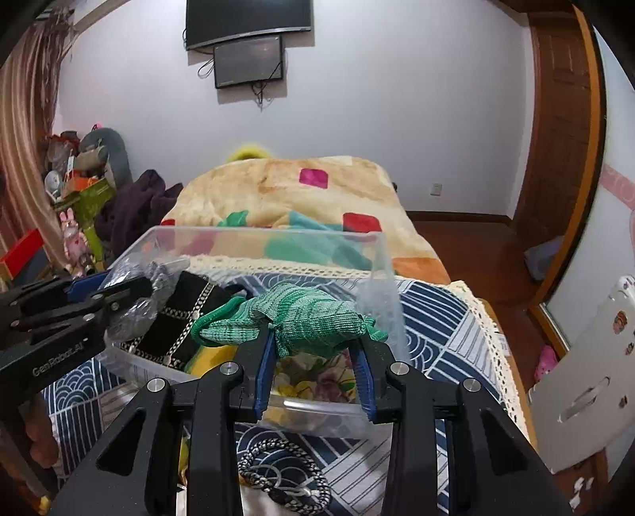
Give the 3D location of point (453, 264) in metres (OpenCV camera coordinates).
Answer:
(0.843, 0.000, 1.277)

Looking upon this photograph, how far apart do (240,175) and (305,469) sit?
0.735 meters

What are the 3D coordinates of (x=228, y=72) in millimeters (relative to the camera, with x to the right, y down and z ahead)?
(-451, -1052, 988)

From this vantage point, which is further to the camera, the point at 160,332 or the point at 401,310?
the point at 160,332

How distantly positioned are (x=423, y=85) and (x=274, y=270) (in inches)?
61.48

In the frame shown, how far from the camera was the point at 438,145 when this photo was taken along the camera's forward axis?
4.405 ft

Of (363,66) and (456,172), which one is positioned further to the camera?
(456,172)

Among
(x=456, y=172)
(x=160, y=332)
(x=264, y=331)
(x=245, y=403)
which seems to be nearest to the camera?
(x=245, y=403)

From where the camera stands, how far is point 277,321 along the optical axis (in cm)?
10.7

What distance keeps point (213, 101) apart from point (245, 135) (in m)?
0.308

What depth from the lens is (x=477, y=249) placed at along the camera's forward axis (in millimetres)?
1401

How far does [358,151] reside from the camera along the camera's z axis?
1392 mm

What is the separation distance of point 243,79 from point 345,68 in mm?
575

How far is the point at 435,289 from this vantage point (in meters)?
0.249

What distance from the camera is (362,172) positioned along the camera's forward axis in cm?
72.6

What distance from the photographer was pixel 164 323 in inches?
7.09

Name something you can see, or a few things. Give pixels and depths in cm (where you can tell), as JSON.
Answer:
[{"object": "white case", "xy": [587, 377]}, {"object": "green knit glove", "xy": [306, 318], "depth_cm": 10.3}, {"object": "braided cord", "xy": [286, 472]}, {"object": "blue-and-white patterned cloth", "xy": [437, 314], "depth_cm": 21.5}]

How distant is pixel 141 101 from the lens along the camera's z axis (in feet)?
3.423
